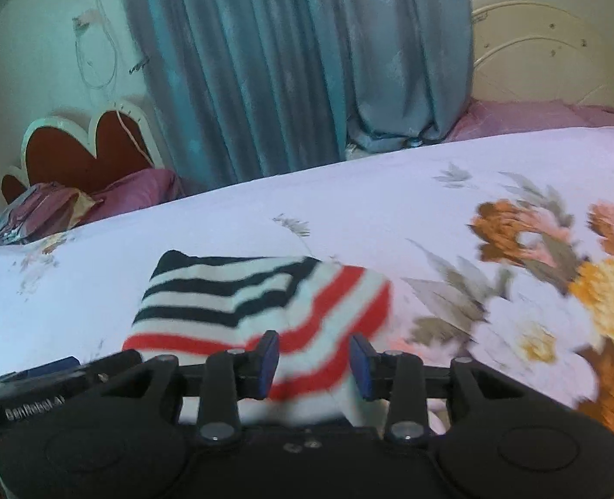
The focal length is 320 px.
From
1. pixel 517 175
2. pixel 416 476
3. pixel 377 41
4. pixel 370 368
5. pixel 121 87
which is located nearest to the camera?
pixel 416 476

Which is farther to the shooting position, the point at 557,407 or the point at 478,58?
the point at 478,58

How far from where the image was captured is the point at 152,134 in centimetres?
146.1

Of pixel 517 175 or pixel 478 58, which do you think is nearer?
pixel 517 175

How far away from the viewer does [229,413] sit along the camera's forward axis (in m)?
0.061

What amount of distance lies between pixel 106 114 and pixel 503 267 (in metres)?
1.829

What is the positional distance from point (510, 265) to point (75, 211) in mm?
1792

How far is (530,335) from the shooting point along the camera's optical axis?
0.209 m

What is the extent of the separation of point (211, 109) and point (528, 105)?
63.72 inches

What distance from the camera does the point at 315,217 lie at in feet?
1.303

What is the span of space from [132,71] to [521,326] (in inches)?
69.50

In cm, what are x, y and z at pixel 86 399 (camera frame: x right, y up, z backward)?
(-5.2, -3.4, -5.6)

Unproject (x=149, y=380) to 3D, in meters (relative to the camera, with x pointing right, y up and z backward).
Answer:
(-0.044, -0.036, -0.077)

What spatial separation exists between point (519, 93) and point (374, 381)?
1.839 m

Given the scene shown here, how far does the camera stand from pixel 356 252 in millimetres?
335

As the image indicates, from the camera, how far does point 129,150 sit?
4.892ft

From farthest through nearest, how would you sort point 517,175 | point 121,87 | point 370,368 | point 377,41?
1. point 121,87
2. point 377,41
3. point 517,175
4. point 370,368

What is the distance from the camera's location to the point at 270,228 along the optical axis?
40.0 centimetres

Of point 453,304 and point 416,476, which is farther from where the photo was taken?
point 453,304

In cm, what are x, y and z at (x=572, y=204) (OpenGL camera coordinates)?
(33.4, 6.1, -30.2)

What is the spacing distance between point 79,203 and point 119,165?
30.7cm

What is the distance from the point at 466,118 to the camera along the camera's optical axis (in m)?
1.292

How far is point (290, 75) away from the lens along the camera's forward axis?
4.227ft
